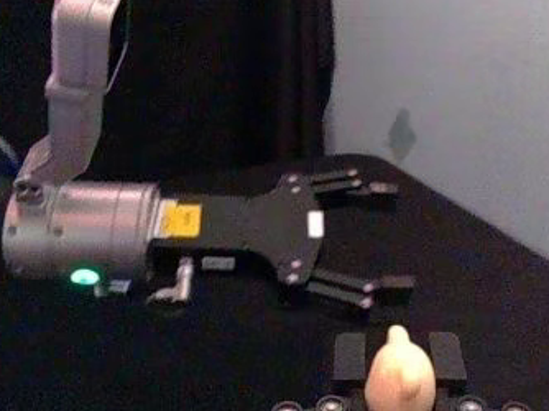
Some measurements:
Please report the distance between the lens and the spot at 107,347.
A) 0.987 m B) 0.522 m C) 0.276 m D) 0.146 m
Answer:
B)
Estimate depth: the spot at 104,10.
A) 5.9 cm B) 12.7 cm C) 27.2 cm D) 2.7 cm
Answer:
C)
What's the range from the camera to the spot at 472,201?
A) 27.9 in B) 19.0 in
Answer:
A)
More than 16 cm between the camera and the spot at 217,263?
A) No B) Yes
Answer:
B)
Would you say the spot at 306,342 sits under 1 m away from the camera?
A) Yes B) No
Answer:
A)
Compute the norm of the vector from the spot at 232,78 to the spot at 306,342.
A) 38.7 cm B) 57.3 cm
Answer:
B)
